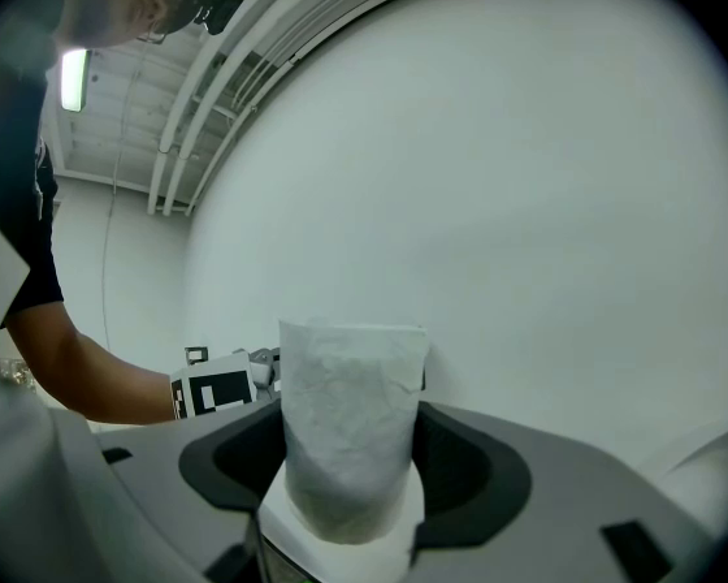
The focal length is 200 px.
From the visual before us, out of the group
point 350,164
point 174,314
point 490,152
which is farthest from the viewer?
point 174,314

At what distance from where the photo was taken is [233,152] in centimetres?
109.4

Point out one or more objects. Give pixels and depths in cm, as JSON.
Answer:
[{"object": "full roll", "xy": [351, 428], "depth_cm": 6.5}]

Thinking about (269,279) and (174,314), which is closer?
(269,279)

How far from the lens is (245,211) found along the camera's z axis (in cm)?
71.8

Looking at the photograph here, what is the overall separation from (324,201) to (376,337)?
0.449 meters

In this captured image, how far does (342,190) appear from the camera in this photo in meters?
0.411

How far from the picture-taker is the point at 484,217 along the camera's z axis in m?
0.252

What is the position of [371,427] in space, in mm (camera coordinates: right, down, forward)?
(4, 52, 66)

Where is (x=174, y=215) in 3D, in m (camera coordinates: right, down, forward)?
(-2.058, -0.891, 1.554)

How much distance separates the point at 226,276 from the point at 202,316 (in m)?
0.457

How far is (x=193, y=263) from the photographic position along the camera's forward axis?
4.117 ft

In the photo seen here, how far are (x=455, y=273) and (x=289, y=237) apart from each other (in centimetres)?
41.8

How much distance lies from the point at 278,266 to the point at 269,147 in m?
0.621

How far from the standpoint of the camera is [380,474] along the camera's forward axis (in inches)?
2.63

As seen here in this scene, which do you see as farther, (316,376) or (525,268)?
(525,268)

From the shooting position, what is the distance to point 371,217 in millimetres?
359

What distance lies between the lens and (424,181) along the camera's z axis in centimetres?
31.0
